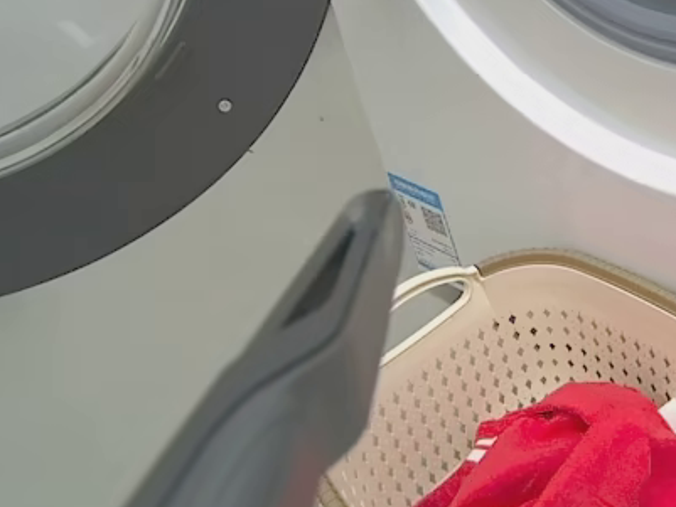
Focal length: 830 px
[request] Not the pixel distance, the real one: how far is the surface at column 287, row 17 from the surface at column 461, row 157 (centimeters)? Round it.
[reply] 17cm
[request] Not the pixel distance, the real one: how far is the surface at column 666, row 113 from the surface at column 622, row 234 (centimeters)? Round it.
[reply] 10cm
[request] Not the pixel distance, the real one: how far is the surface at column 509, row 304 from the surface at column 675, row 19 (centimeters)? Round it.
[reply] 25cm
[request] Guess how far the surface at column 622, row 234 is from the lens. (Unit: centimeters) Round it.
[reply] 52cm
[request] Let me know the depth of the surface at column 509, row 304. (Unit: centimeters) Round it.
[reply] 59cm
